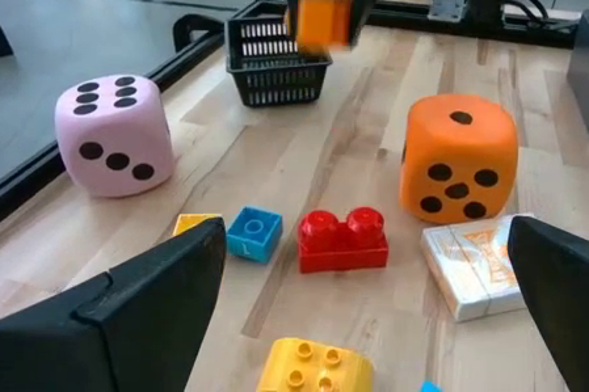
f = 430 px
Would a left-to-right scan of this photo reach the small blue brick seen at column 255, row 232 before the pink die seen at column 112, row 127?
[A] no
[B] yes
[A]
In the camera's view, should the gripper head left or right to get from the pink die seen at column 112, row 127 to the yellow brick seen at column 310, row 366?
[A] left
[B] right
[B]
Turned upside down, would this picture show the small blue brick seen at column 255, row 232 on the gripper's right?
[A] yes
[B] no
[A]
